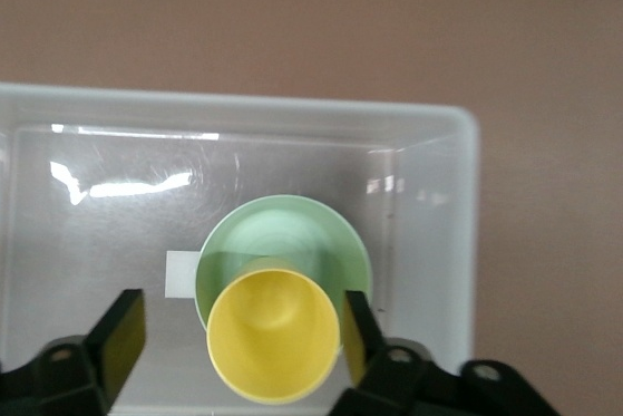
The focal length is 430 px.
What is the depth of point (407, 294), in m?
0.322
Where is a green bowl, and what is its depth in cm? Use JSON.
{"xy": [294, 229], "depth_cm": 33.7}
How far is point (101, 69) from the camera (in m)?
0.331
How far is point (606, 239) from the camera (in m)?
0.357
